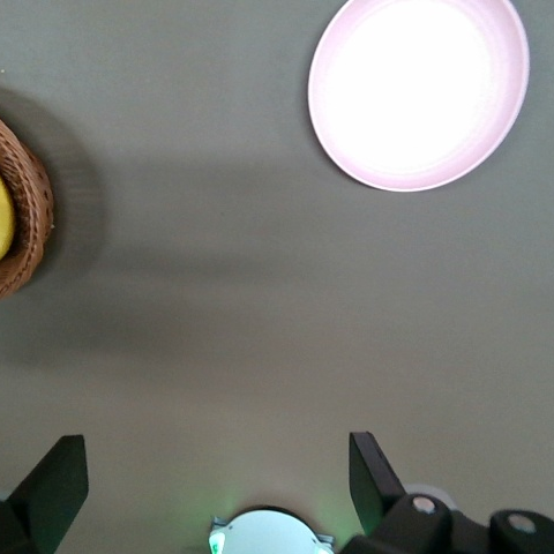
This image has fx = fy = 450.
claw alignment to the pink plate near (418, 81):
177 mm right, 217 mm up.
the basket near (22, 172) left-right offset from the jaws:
214 mm left.
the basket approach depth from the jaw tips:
305 mm.
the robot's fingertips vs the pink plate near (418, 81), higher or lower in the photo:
Lower.
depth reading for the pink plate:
425 mm.
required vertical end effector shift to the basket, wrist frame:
133 mm up.
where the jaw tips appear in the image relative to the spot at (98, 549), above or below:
Above.
